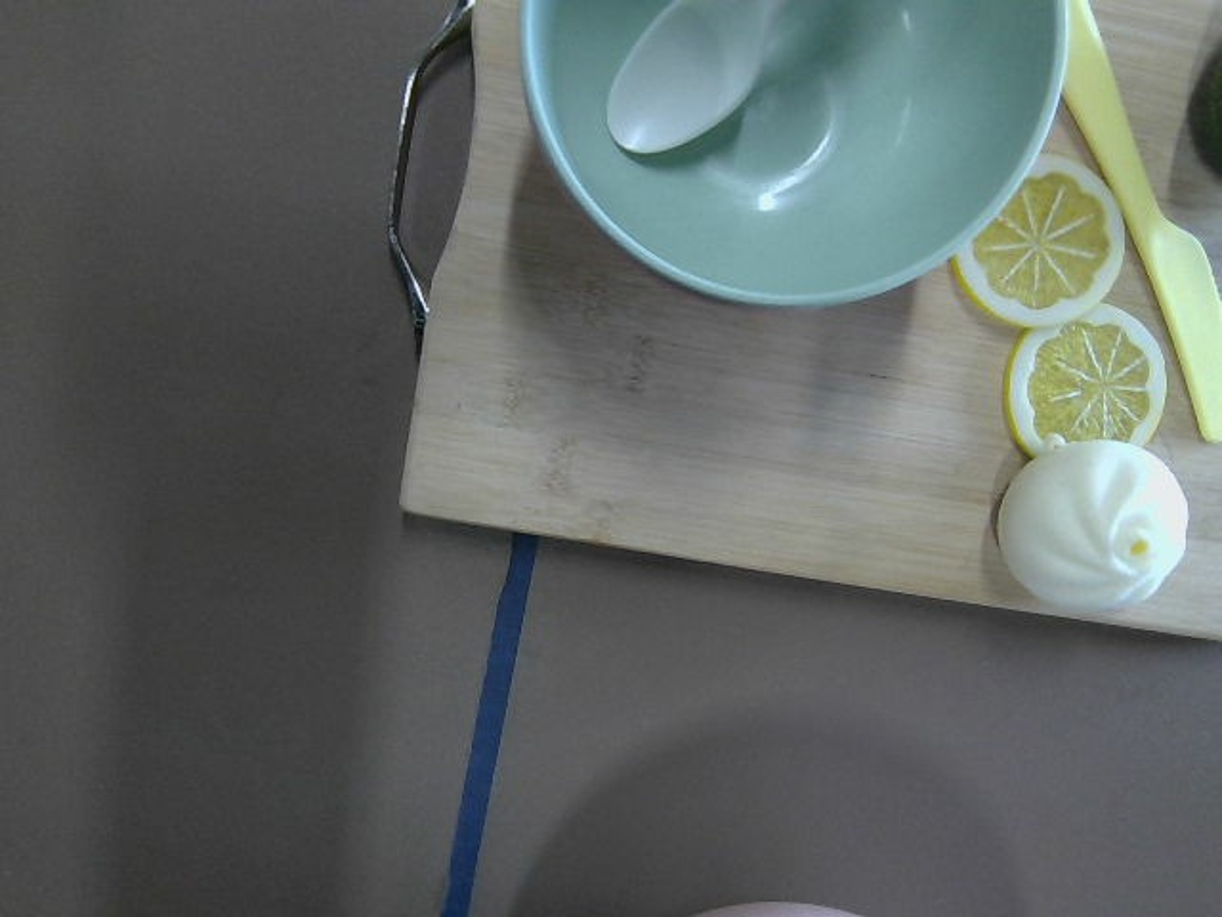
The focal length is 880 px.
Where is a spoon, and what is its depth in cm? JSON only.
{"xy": [694, 65], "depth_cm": 25.5}
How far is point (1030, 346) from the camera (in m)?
0.31
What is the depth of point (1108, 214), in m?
0.30
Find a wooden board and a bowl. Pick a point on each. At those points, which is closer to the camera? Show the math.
Wooden board: at (608, 405), depth: about 29.7 cm
Bowl: at (892, 125), depth: about 26.0 cm
Compare the depths: 26.0 < 29.7
Closer: bowl
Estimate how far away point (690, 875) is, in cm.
32.8
